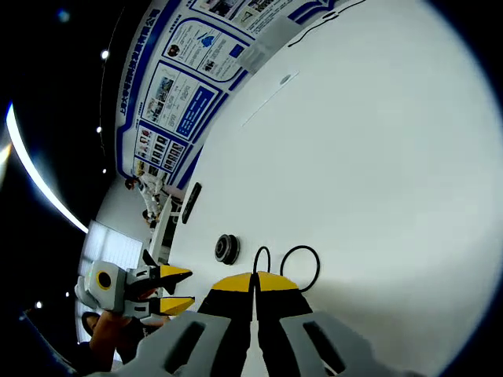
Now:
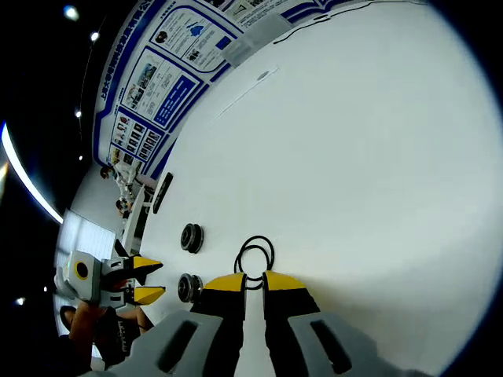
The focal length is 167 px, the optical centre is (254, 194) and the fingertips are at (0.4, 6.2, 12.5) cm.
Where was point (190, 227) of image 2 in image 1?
[225, 238]
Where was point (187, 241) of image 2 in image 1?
[222, 252]
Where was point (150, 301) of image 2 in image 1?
[177, 311]
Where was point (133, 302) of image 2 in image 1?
[159, 313]
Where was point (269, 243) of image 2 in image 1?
[314, 252]
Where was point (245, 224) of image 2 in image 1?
[275, 233]
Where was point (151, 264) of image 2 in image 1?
[179, 272]
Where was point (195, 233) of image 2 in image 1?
[231, 244]
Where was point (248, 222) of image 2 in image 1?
[277, 231]
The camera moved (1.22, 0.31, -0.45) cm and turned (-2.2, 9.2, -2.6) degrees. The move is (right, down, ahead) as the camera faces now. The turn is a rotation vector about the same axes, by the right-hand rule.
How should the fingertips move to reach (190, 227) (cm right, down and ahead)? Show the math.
Same point in image 1: (225, 238)
Lens distortion: small
With the camera's turn undone = (225, 238) rotated by (2.2, -9.2, 2.6) degrees = (195, 231)
Disparity in x = 195 - 190 = 5 px, too small to triangulate
Estimated depth ≈ 22.7 cm
Right of the camera ≈ -9.4 cm
Down from the camera ≈ 4.8 cm
From the fingertips = (right, down, depth) - fingertips = (-9.4, 4.8, 22.7) - (0.4, 6.2, 12.5) = (-9.8, -1.4, 10.2) cm
Between the fingers? no
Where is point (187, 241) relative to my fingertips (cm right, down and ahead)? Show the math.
Same point in image 1: (222, 252)
Lens distortion: small
With the camera's turn undone = (222, 252) rotated by (2.2, -9.2, 2.6) degrees = (191, 245)
Disparity in x = 191 - 187 = 4 px, too small to triangulate
Estimated depth ≈ 21.7 cm
Right of the camera ≈ -9.6 cm
Down from the camera ≈ 6.7 cm
From the fingertips = (right, down, depth) - fingertips = (-9.6, 6.7, 21.7) - (0.4, 6.2, 12.5) = (-10.0, 0.5, 9.2) cm
Between the fingers? no
